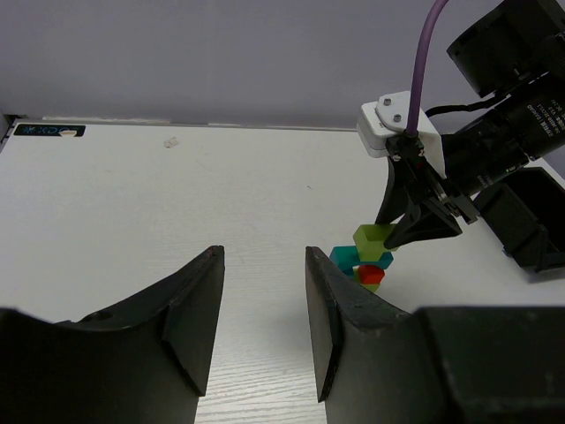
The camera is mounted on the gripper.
> Between the spot at pixel (375, 177) and the spot at pixel (75, 188), which is further from where the shot was taken?
spot at pixel (375, 177)
> How far is the spot at pixel (178, 261) from where the picture was taken (metres)? Leave out the unit.
0.474
> For this image, is the spot at pixel (336, 186) less than 0.9 m away from the camera? (Y/N)
Y.
> How far does the spot at pixel (382, 180) sit from the spot at pixel (178, 261) (metres)? Leave out the unit.
0.400
> What's the distance between the spot at pixel (375, 177) and the spot at pixel (336, 186) (metres)? Leave out the unit.
0.089
> What's the depth of the spot at pixel (385, 47) in this frame (metres)? Leave out the unit.
0.646
